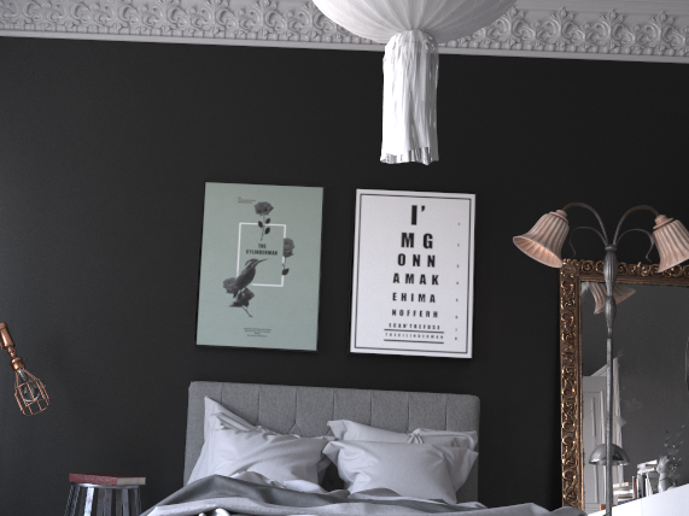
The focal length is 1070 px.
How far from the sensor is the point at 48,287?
6.73 m

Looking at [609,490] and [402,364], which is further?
[402,364]

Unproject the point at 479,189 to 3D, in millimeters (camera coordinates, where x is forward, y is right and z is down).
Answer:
(7028, 861, -437)

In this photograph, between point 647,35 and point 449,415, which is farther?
point 647,35

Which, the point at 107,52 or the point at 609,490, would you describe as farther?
the point at 107,52

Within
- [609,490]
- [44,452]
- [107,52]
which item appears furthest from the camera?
[107,52]

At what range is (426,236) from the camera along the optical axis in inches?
272

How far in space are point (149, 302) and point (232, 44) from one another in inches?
70.5

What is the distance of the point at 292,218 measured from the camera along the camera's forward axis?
6858 mm

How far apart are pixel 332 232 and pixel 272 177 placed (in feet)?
1.73

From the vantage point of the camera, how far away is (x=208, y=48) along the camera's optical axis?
705 cm

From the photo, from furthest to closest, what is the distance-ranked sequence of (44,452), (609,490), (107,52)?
1. (107,52)
2. (44,452)
3. (609,490)

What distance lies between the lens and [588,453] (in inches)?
263

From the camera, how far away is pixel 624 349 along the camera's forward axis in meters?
6.86

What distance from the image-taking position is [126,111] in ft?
22.8

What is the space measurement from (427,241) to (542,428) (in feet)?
4.49

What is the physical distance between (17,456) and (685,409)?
13.6 feet

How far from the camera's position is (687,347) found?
6.89m

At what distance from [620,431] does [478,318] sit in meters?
1.09

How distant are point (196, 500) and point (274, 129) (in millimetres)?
3133

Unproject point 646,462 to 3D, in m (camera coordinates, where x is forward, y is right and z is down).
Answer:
(6.70, 1.82, 1.25)

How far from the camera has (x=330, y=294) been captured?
6.85 meters

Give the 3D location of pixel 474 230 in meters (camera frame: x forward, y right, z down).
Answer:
(6.93, 0.82, -0.17)
